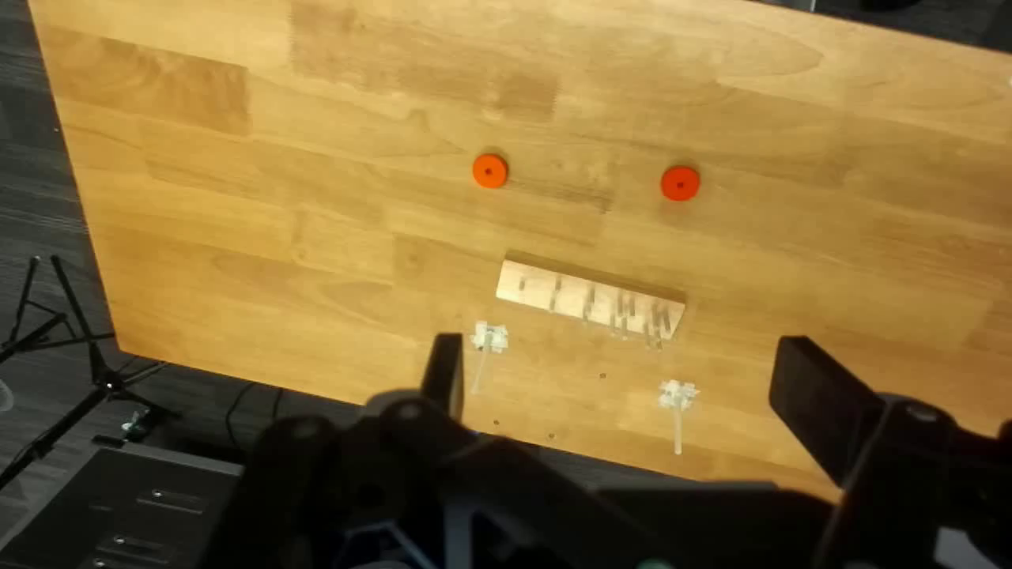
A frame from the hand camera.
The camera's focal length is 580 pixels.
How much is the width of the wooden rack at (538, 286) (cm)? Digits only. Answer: 5.0
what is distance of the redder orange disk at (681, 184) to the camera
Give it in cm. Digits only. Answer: 59.4
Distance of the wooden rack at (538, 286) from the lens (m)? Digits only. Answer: 0.678
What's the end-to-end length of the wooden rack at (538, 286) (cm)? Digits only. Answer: 21.5
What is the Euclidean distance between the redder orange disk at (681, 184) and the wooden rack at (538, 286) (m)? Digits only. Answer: 0.195
